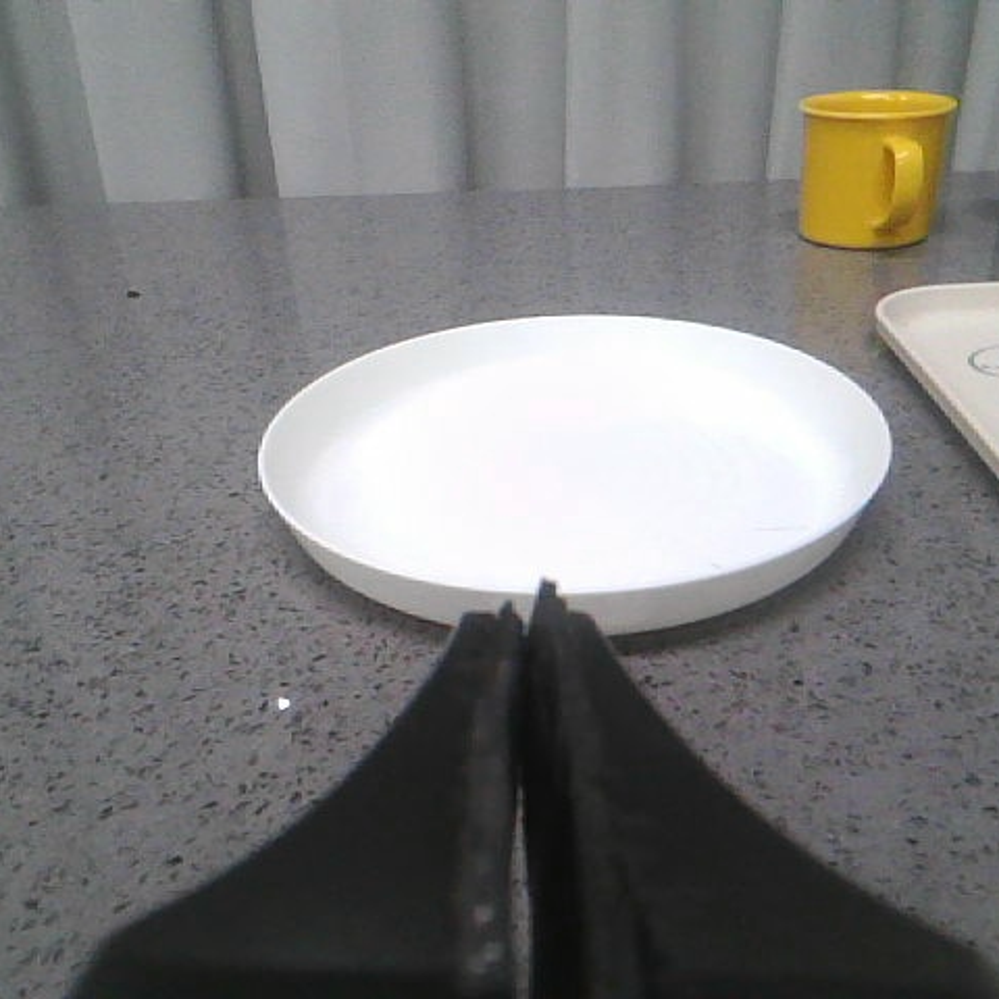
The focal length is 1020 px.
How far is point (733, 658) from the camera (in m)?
0.236
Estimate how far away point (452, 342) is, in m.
0.391
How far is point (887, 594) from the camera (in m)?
0.257
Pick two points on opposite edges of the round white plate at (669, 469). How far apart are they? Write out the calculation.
Actual size ≈ 17.2 cm
Edges: (261, 474), (883, 474)
Apparent size = 883 - 261 = 622 px
